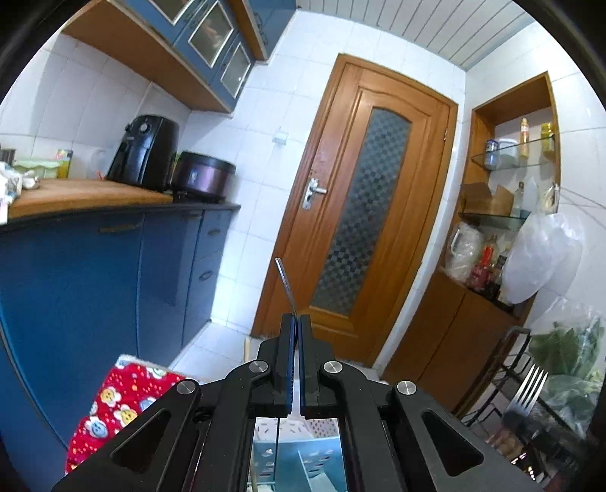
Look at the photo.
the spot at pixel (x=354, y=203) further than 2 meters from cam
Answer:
No.
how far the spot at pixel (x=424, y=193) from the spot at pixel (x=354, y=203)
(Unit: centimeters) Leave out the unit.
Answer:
44.7
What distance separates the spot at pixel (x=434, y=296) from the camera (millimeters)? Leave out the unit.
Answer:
1094
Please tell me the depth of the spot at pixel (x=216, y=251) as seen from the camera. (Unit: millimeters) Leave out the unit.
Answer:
1230
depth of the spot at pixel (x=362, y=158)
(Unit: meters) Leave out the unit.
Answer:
1.213
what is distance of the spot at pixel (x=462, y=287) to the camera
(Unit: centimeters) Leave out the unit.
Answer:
88.8
